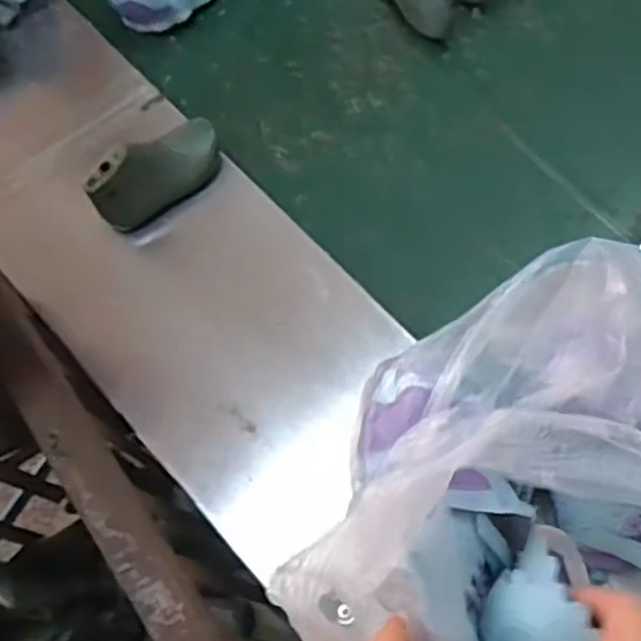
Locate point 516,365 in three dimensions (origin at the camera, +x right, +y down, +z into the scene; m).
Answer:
(0.133, 0.031, 0.473)

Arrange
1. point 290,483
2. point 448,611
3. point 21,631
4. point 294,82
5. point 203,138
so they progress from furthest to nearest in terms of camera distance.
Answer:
1. point 21,631
2. point 294,82
3. point 203,138
4. point 290,483
5. point 448,611

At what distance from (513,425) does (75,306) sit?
58.2cm

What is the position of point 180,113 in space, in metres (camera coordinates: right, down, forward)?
(-0.143, -0.219, 0.876)

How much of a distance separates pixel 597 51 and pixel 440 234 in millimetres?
279

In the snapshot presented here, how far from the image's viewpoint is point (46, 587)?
1061 millimetres

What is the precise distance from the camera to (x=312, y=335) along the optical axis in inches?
28.19

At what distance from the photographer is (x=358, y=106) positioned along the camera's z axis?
2.794 feet

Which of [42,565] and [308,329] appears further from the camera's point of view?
[42,565]

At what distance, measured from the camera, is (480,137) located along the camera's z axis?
798mm

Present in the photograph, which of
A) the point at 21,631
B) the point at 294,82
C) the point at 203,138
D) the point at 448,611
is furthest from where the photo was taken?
the point at 21,631

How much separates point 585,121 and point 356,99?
25.6 centimetres

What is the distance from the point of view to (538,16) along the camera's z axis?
2.809 ft

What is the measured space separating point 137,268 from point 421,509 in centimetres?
51.5

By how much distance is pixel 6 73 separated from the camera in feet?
3.127

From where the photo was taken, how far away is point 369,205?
0.799 meters

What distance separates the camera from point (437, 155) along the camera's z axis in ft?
2.636

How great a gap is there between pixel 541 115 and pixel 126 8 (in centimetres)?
47.7

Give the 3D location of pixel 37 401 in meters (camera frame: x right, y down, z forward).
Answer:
(-0.227, 0.072, 0.647)

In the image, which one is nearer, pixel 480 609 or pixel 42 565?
pixel 480 609

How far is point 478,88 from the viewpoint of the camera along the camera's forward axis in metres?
0.823

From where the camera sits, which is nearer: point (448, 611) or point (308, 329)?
point (448, 611)

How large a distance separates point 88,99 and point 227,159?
0.269 m
